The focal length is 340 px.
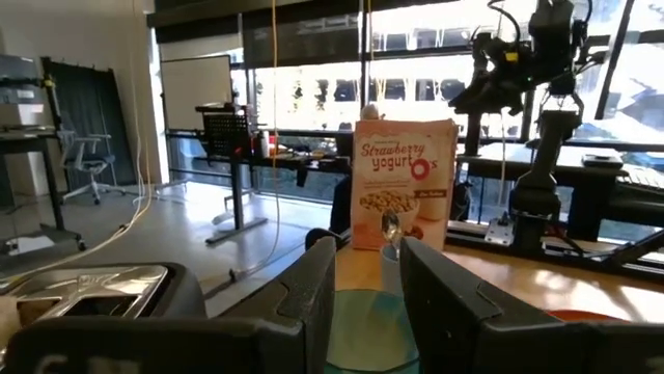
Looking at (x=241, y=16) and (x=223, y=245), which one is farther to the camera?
(x=241, y=16)

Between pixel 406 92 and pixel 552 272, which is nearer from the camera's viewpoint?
pixel 552 272

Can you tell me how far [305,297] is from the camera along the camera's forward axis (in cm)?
6.5

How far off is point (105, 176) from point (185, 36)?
2108mm

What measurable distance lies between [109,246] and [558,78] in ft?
10.611

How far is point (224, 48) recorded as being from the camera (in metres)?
4.010

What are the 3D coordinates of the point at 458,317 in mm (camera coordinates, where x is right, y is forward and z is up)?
(24, 65, -25)

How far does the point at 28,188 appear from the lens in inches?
146.31

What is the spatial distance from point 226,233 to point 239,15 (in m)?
2.535

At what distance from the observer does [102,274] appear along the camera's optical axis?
24.3cm

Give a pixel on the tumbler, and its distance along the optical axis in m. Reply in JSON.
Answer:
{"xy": [368, 327], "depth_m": 0.255}

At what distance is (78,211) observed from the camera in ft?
12.021

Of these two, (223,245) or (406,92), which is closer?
(223,245)

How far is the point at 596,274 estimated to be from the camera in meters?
0.624

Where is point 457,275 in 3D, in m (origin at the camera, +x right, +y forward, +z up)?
(0.028, 0.076, -0.019)

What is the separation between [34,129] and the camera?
2.386 metres

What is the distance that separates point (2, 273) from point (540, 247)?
10.279ft

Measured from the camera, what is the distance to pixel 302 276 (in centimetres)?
7.5
